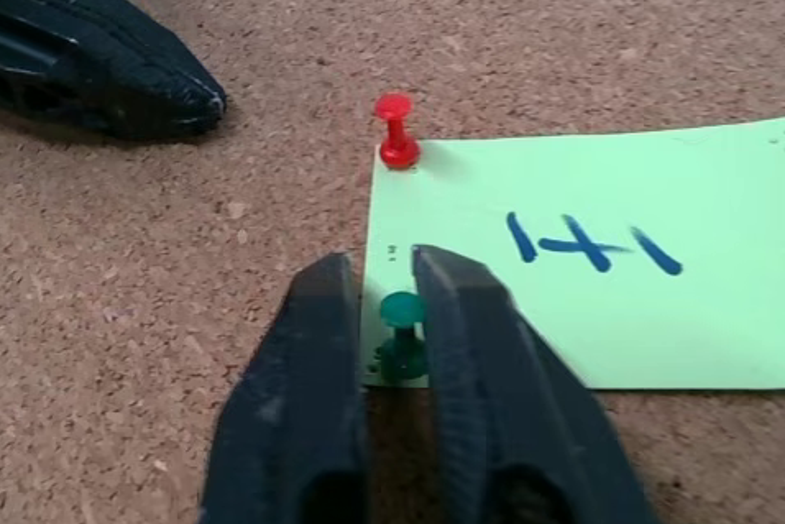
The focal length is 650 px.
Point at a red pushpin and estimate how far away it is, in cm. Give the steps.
Position in the image: (394, 130)
Opposite edges: (393, 95), (401, 170)
Apparent size = √((401 − 393)² + (170 − 95)²) = 75 px
Physical size ≈ 1.5 cm
Distance from the camera = focal length × physical size / apparent size = 650 × 1.5 / 75 = 13.0 cm
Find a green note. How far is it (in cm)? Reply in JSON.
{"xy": [641, 271], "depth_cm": 10.3}
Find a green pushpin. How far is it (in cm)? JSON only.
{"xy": [403, 324], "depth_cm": 9.4}
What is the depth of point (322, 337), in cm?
7.6
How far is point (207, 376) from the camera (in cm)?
10.8
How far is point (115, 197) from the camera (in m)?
0.139
